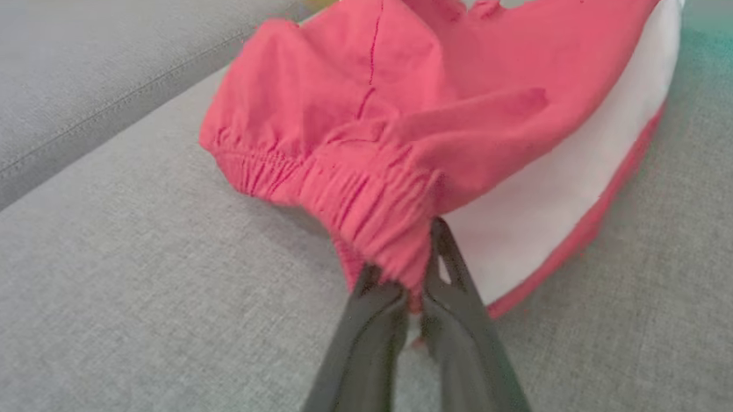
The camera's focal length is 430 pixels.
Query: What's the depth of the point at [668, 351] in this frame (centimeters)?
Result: 13 centimeters
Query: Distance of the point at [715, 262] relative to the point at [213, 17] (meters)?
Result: 0.57 meters
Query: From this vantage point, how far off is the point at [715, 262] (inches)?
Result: 6 inches
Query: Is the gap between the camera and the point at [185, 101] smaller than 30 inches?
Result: yep
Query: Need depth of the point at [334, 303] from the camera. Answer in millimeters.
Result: 156 millimeters
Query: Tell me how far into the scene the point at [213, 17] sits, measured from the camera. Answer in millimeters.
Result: 542 millimeters
